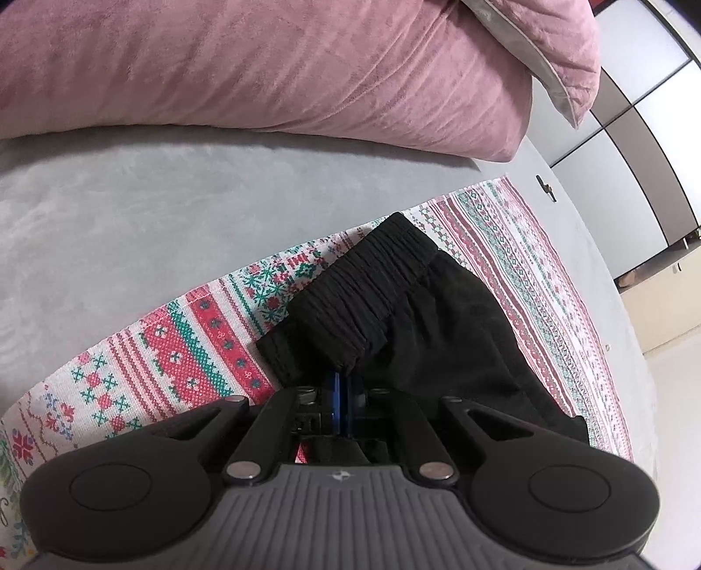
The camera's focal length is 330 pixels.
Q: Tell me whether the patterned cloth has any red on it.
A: Yes, it does.
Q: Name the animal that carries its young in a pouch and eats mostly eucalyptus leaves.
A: The koala carries its young in a pouch and eats mostly eucalyptus leaves.
Q: distance camera the pink pillow located at [263, 66]
A: Roughly 14.4 centimeters from the viewpoint.
Q: Compute the depth of the patterned cloth located at [189, 351] in camera coordinates.
A: Somewhere near 14.3 centimeters.
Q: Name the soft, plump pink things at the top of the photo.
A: Pillows or cushions
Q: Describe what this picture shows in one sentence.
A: A black garment with a ribbed band lies on a white cloth with red and green patterns, on a grey surface with pink cushions, with a dark gripper in the foreground.
